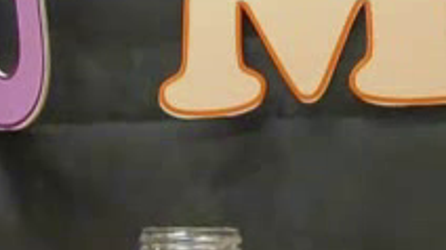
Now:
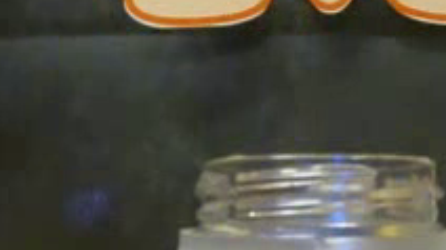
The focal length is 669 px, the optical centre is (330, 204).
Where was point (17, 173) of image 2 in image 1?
[88, 224]
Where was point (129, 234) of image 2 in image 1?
out of view
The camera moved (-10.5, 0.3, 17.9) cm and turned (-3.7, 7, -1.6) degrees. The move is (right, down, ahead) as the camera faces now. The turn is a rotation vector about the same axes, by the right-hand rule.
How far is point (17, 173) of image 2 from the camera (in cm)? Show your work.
Match in image 1: (88, 224)
Lens distortion: too large to triangulate
Estimated depth ≈ 56.9 cm
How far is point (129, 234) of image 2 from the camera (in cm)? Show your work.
Match in image 1: out of view, so can't triangulate
Estimated depth ≈ 57.0 cm
